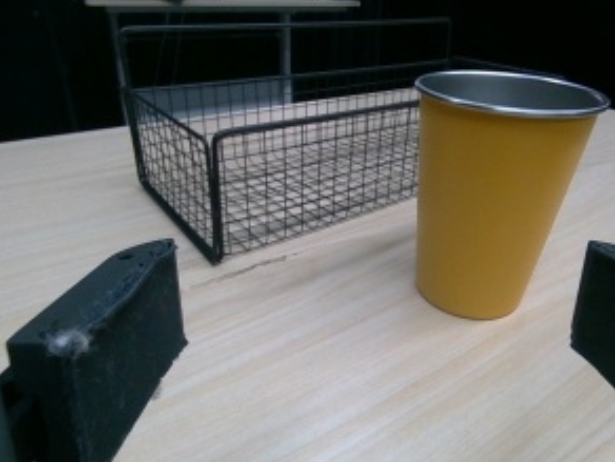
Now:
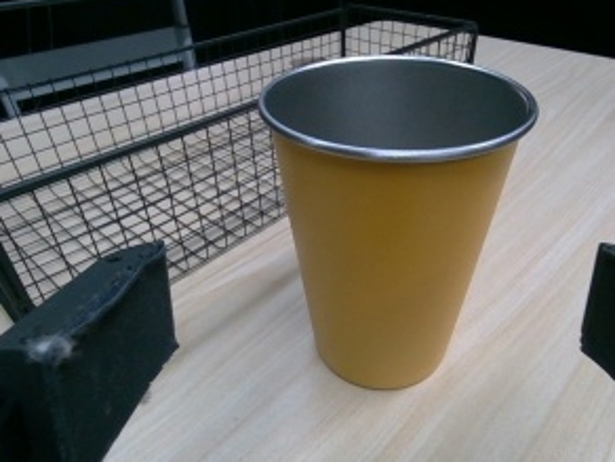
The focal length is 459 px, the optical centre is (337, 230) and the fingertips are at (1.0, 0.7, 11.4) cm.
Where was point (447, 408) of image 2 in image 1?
[519, 337]
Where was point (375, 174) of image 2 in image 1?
[495, 124]
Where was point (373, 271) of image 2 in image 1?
[480, 201]
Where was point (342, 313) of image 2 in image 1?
[448, 240]
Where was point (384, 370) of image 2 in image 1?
[471, 297]
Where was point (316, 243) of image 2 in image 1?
[442, 179]
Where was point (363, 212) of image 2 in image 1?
[481, 152]
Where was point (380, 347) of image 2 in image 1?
[472, 272]
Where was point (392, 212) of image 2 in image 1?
[501, 154]
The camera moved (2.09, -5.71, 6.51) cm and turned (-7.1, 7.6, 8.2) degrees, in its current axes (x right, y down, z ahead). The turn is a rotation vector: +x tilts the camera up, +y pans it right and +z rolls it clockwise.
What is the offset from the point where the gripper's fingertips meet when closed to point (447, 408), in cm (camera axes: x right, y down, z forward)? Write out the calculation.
In image 1: (519, 337)
Lens distortion: small
With the camera's turn undone = (519, 337) rotated by (7.1, -7.6, -8.2) degrees = (458, 254)
Parallax in y = 254 - 408 = -154 px
Pixels from centre = 254 - 230 = 24 px
Depth = (focal length * move down - pixels from centre * move ahead) / parallax = (459 * (-5.71) - 24 * 6.51) / (-154) = (-2620.89 - 156.24) / (-154) = -2777.13 / (-154) = 18.0 cm
Right of the camera = (x - centre x) * depth / focal length = (447 - 337) * 18.0 / 459 = 4.3 cm
Down from the camera = (y - centre y) * depth / focal length = (408 - 230) * 18.0 / 459 = 7.0 cm
From the fingertips = (right, down, depth) - fingertips = (4.3, 7.0, 18.0) - (1.0, 0.7, 11.4) = (3.3, 6.3, 6.6) cm
Between the fingers? no
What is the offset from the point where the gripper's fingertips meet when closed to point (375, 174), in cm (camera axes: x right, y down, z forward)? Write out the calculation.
In image 1: (495, 124)
Lens distortion: small
With the camera's turn undone = (495, 124) rotated by (7.1, -7.6, -8.2) degrees = (414, 49)
Parallax in y = 49 - 174 = -125 px
Pixels from centre = 49 - 230 = -181 px
Depth = (focal length * move down - pixels from centre * move ahead) / parallax = (459 * (-5.71) - (-181) * 6.51) / (-125) = (-2620.89 - (-1178.31)) / (-125) = -1442.58 / (-125) = 11.5 cm
Right of the camera = (x - centre x) * depth / focal length = (375 - 337) * 11.5 / 459 = 1.0 cm
Down from the camera = (y - centre y) * depth / focal length = (174 - 230) * 11.5 / 459 = -1.4 cm
From the fingertips = (right, down, depth) - fingertips = (1.0, -1.4, 11.5) - (1.0, 0.7, 11.4) = (0.0, -2.1, 0.1) cm
Between the fingers? no
